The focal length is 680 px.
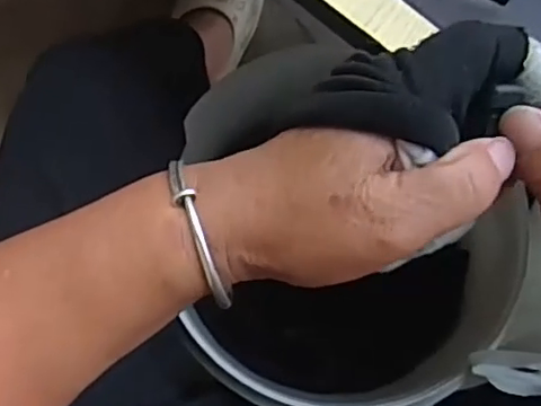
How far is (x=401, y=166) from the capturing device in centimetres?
22.8

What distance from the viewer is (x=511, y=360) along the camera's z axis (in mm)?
467

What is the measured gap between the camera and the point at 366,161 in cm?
22.1

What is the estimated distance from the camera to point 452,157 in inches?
8.80

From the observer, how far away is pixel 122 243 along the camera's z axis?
0.797 feet

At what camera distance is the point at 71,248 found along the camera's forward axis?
25.0 centimetres

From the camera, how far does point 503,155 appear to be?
0.769 feet

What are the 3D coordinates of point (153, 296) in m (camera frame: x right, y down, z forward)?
(-0.042, 0.033, 0.247)

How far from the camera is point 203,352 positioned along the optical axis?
50.3 centimetres

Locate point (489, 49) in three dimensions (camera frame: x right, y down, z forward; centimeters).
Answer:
(7.5, -5.3, 23.4)

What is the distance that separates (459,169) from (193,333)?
327 mm

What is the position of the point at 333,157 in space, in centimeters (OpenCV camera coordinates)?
(2.0, -1.5, 22.3)

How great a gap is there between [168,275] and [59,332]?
0.046 meters

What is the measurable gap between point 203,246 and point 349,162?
0.195ft

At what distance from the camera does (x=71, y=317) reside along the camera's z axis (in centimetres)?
24.8
